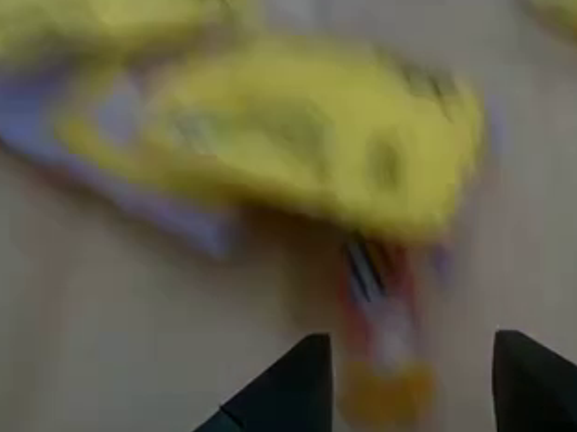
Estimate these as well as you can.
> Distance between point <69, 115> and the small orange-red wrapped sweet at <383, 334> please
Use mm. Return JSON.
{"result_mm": 88}
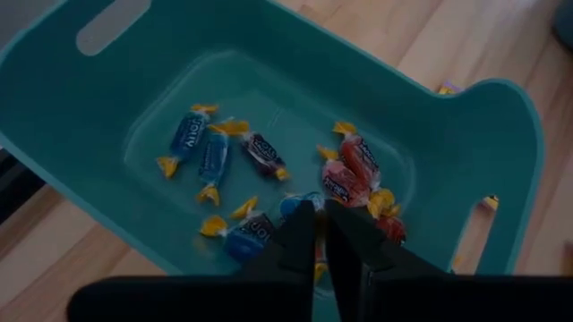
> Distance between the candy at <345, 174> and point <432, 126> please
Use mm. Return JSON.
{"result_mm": 58}
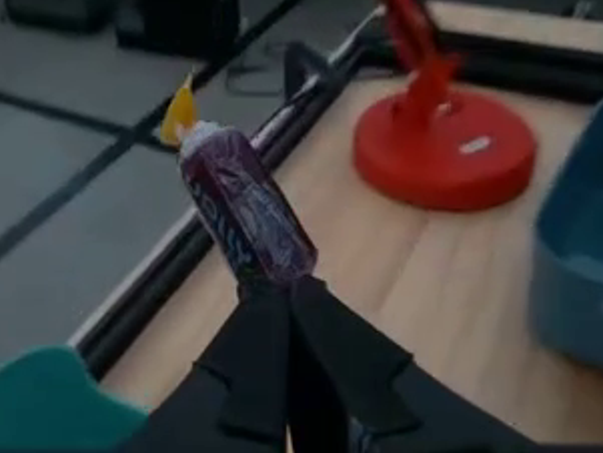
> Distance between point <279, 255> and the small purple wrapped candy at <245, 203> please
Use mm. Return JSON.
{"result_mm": 11}
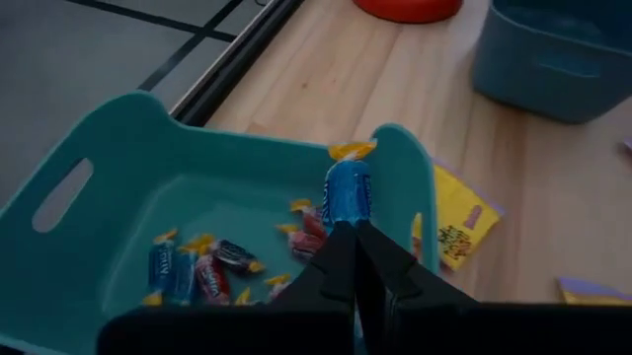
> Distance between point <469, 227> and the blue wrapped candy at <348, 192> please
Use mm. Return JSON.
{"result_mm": 151}
